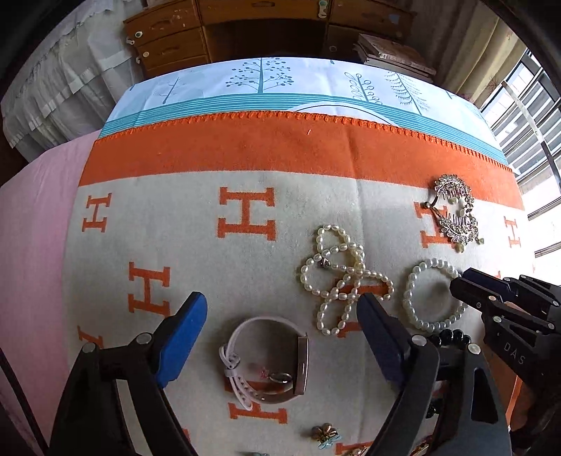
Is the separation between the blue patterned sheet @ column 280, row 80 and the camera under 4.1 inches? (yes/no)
No
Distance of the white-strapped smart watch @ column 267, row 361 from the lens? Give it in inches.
5.5 inches
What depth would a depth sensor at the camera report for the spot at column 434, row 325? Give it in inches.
5.5 inches
